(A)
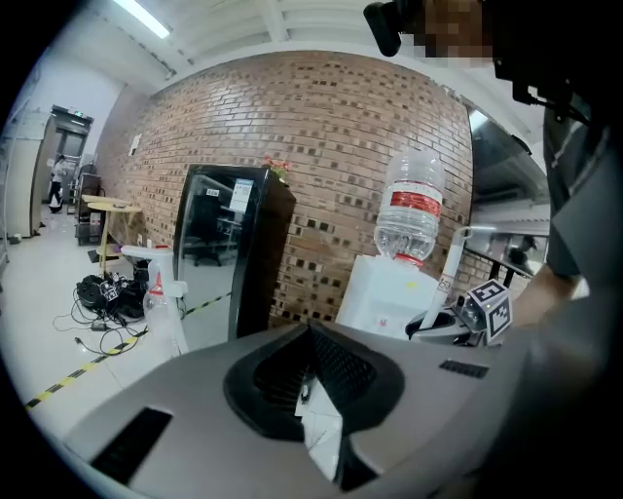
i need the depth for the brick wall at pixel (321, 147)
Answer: 80.5cm
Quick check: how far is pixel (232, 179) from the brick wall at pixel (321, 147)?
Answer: 61.5cm
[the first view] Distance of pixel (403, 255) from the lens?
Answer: 46.8cm
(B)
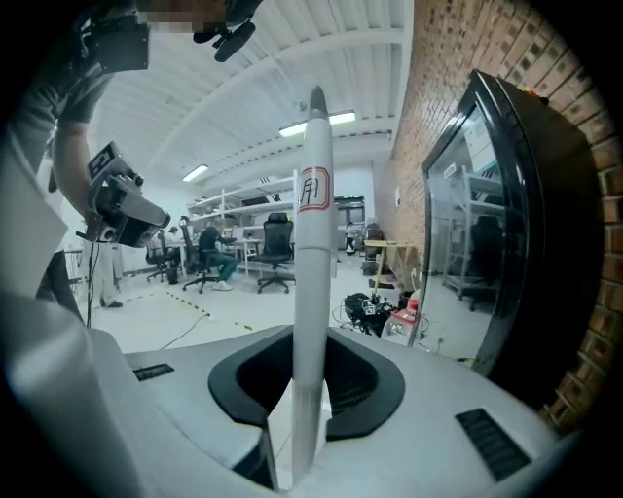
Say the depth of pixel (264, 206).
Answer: 286.7cm
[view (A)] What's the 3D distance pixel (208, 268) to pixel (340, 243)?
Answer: 66.6cm
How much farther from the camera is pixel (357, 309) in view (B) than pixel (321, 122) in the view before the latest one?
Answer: 51.8cm
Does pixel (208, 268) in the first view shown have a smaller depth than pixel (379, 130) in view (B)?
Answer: yes
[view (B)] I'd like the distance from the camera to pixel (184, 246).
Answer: 243.2cm
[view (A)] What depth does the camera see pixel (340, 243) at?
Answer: 83.8cm
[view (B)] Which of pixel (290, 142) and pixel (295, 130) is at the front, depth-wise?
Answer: pixel (295, 130)
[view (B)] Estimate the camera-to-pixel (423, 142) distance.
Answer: 103.2cm
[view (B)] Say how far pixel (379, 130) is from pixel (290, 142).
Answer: 189.1cm
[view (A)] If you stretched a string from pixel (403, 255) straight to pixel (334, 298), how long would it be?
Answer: 53.1cm
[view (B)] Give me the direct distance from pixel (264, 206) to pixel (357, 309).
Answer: 251.7cm
